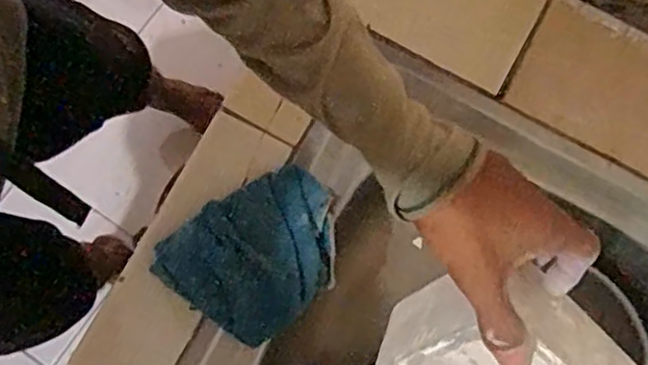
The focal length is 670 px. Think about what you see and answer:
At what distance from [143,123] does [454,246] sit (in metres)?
1.144

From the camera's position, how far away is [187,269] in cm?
51.1

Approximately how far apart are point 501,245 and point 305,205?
211 millimetres

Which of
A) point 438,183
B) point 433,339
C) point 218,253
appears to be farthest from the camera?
point 218,253

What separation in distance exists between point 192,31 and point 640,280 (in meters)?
1.159

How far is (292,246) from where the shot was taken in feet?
1.746

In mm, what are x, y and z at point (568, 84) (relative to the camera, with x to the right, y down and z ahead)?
(215, -86, 595)

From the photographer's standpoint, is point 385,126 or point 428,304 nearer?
point 385,126

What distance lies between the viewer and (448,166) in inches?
14.19

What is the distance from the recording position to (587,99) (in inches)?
23.35

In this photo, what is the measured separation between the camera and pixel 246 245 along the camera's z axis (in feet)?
1.709

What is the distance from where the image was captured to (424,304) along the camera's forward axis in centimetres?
45.8

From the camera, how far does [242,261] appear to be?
51.7 centimetres

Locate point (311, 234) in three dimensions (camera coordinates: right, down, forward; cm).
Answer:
(-1.0, 4.2, 54.7)

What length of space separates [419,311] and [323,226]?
0.131 metres

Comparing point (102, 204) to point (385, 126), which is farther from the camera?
point (102, 204)

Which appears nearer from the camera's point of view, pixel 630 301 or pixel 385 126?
pixel 385 126

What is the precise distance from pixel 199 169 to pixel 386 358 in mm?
226

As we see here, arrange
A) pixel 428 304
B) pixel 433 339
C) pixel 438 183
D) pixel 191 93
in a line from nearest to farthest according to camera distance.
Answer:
pixel 438 183, pixel 433 339, pixel 428 304, pixel 191 93

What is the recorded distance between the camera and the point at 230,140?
1.863 ft

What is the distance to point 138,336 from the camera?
53.0 centimetres

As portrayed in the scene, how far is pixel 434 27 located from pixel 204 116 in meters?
0.886

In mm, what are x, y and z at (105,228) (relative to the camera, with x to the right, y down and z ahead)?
(-444, 94, 1367)
